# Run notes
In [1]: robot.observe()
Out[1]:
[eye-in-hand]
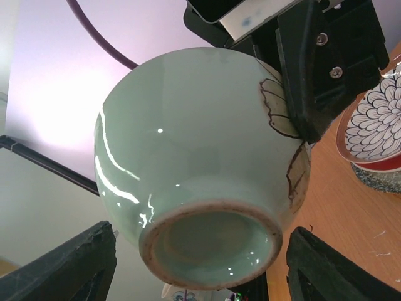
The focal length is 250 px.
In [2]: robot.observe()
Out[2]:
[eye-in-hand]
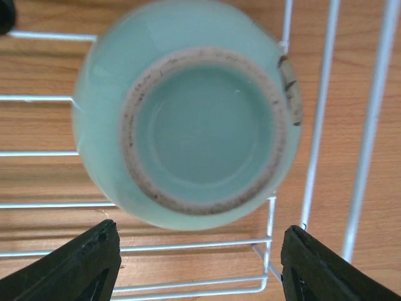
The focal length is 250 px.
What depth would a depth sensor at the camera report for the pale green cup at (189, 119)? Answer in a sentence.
The image puts the pale green cup at (189, 119) at a depth of 8.0 centimetres.
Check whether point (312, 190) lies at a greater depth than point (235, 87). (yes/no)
Yes.
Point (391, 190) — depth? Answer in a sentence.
From where the picture was taken, point (391, 190) is about 19.0 centimetres away.
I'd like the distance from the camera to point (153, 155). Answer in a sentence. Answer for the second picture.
From the lens, point (153, 155) is about 8.0 centimetres away.
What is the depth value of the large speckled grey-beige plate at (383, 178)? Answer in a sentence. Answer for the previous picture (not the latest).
The large speckled grey-beige plate at (383, 178) lies at roughly 37.1 centimetres from the camera.
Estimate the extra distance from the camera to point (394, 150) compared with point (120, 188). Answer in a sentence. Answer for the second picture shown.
The extra depth of point (394, 150) over point (120, 188) is 9.8 centimetres.
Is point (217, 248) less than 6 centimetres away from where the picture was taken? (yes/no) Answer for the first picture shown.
No.
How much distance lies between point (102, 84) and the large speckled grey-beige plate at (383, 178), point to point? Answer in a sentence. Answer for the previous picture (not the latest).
Between point (102, 84) and the large speckled grey-beige plate at (383, 178), the distance is 73.3 centimetres.
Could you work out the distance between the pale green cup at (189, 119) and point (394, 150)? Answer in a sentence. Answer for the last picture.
The direct distance between the pale green cup at (189, 119) and point (394, 150) works out to 18.1 centimetres.
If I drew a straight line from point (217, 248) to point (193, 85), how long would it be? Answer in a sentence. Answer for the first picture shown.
The 3D distance between point (217, 248) and point (193, 85) comes to 6.5 centimetres.
